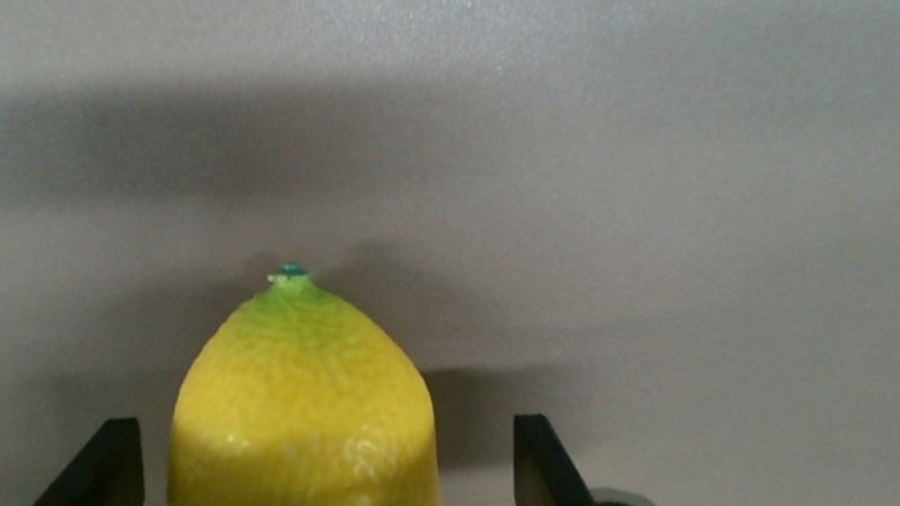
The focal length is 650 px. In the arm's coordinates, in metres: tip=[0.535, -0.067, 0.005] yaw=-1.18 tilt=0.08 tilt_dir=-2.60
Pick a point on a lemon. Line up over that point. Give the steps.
Lemon: at (305, 440)
Going straight down, the gripper lands at: (329, 426)
Offset right in the image ≈ -0.003 m
Offset up in the image ≈ 0.022 m (measured in the arm's xy plane; from this camera angle, the point appears below the landing spot)
Image right, in the arm's axes = (cos(yaw), sin(yaw)) = (cos(-1.18), sin(-1.18)) = (0.381, -0.925)
Image up, in the arm's axes = (-sin(yaw), cos(yaw)) = (0.925, 0.381)
Move = offset right × image right + offset up × image up = -0.003 × (0.381, -0.925) + 0.022 × (0.925, 0.381) = (0.019, 0.011) m
Target = tip + move = (0.535, -0.067) + (0.019, 0.011) = (0.554, -0.056) m
Distance to move = √(0.019² + 0.011²) = 0.022 m
Lined up to begin with (within 0.02 m)? 0.022 ≥ 0.02, so no
